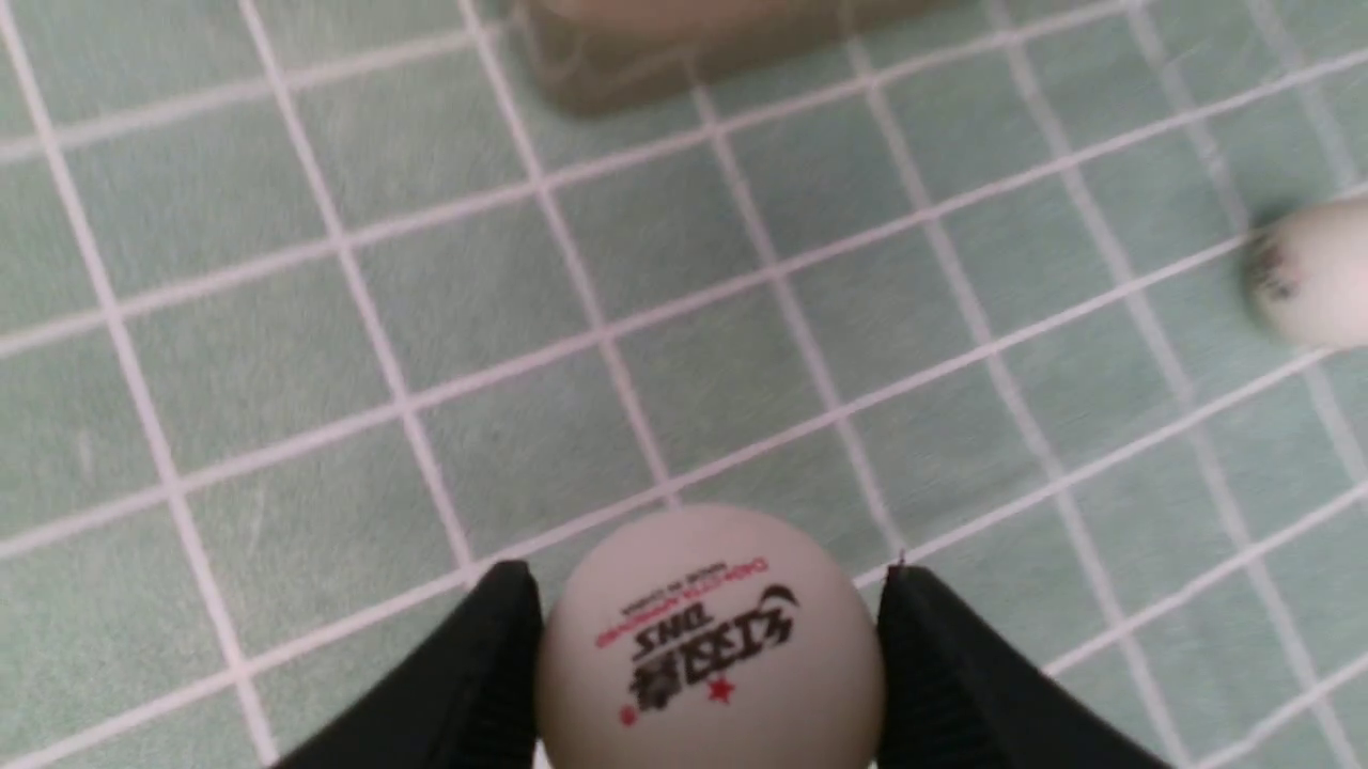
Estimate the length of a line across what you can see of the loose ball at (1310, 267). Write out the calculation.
True size: about 3.7 cm
Opposite edges: (1310, 208), (1310, 345)
Size in the image = 345 - 208 = 137 px
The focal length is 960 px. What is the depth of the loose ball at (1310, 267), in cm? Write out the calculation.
Distance from the camera = focal length * true size / size in the image = 960 * 3.7 / 137 = 25.9 cm
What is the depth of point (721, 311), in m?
0.228
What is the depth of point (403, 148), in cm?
21.4
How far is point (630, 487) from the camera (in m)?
0.214
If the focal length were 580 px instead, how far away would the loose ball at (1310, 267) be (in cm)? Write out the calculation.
Distance from the camera = focal length * true size / size in the image = 580 * 3.7 / 137 = 15.7 cm
